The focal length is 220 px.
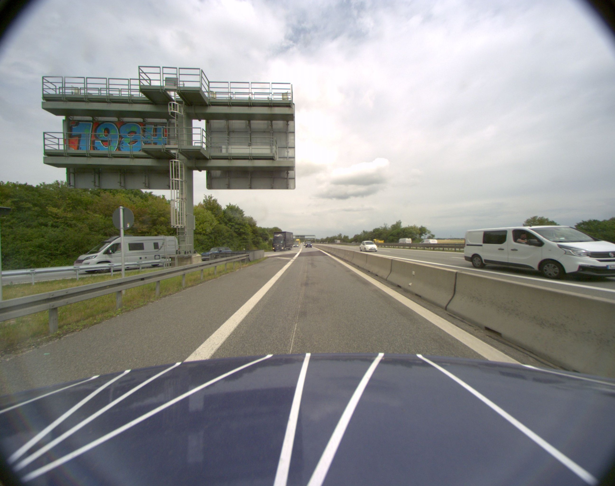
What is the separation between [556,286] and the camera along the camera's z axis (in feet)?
22.7

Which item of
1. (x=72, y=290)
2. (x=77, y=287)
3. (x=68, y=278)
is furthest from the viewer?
(x=68, y=278)

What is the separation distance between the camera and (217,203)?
38509 mm

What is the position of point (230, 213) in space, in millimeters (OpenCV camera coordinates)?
(-14369, -5765, 39525)

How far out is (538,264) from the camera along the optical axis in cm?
839

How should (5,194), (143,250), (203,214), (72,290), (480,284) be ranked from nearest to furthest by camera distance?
(480,284) → (72,290) → (143,250) → (5,194) → (203,214)

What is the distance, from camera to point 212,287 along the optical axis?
830 centimetres

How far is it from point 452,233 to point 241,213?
36449 millimetres

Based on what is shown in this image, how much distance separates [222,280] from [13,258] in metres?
19.0

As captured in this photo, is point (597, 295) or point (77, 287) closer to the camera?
point (597, 295)

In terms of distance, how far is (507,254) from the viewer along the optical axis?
9.04 m

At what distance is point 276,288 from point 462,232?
36.7ft

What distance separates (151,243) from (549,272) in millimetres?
22994

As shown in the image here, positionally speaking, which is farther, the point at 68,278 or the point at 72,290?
the point at 68,278

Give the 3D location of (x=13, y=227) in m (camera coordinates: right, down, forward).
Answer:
(-23.65, -1.39, 17.31)

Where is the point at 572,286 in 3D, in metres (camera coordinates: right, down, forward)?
(8.55, 1.32, 7.00)

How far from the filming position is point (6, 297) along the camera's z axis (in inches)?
312

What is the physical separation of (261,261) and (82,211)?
69.5 ft

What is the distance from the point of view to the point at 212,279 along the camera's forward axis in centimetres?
994

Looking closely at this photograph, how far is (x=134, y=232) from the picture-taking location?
25653 millimetres

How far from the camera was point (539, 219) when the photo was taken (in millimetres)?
64375

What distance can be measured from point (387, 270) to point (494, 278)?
4.41 meters
